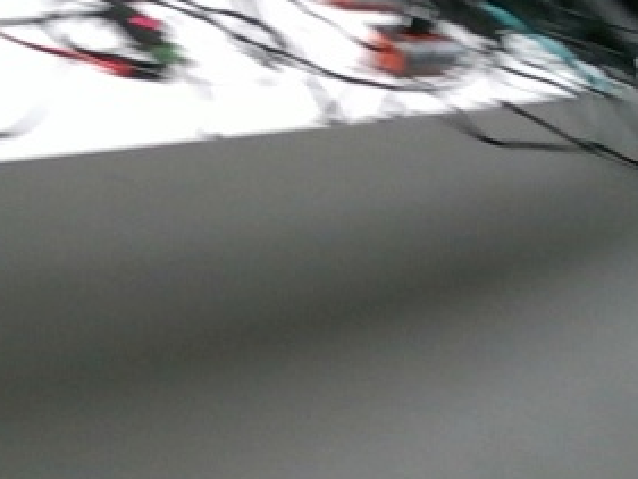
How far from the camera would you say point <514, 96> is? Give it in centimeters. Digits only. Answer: 92.9
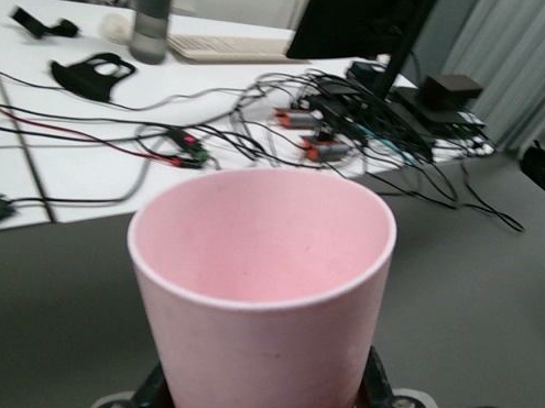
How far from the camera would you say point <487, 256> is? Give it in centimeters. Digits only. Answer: 80.8
